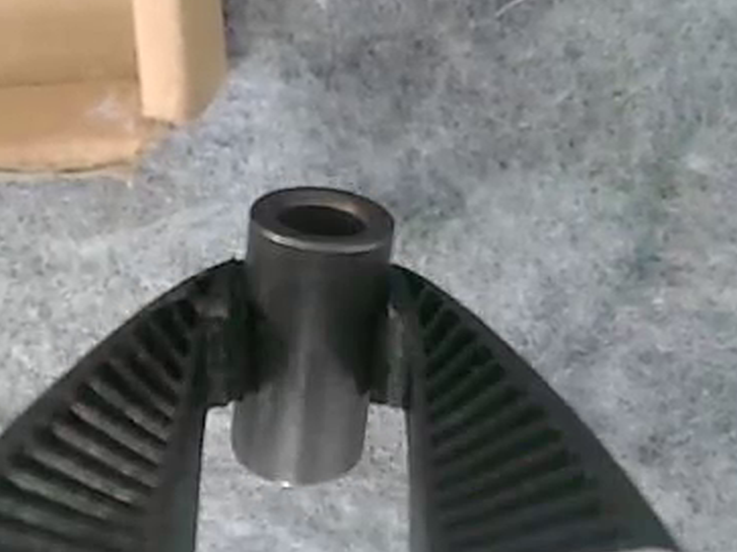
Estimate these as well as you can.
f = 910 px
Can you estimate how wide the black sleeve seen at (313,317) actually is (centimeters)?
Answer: 1.8 cm
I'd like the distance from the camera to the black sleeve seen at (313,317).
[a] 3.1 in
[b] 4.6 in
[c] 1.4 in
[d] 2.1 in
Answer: b
